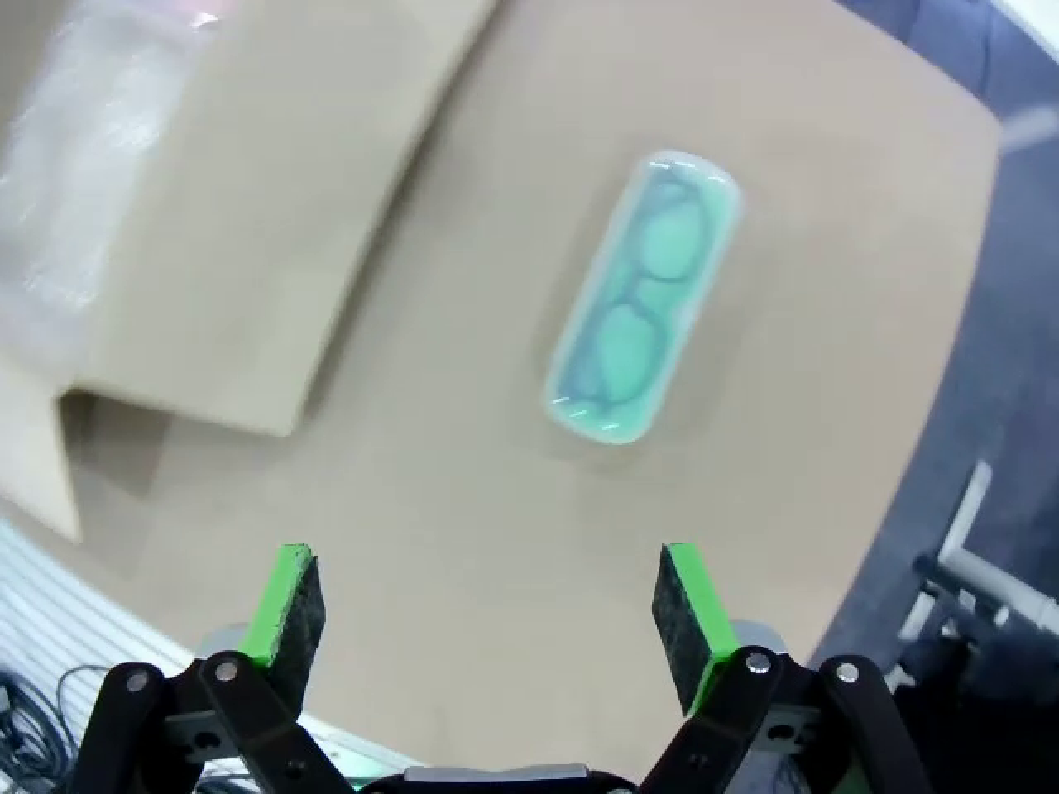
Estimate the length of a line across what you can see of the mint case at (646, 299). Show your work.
Actual size ≈ 6.5 cm
Opposite edges: (587, 274), (695, 320)
Size in the image = √((695 − 587)² + (320 − 274)²) = 117 px
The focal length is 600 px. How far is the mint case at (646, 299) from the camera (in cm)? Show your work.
Distance = focal length × actual size / size in the image = 600 × 6.5 / 117 = 33.3 cm
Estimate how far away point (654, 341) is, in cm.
32.0
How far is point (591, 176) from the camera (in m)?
0.323
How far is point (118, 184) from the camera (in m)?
0.312
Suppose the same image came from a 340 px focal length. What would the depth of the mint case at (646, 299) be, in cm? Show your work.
Distance = focal length × actual size / size in the image = 340 × 6.5 / 117 = 18.9 cm
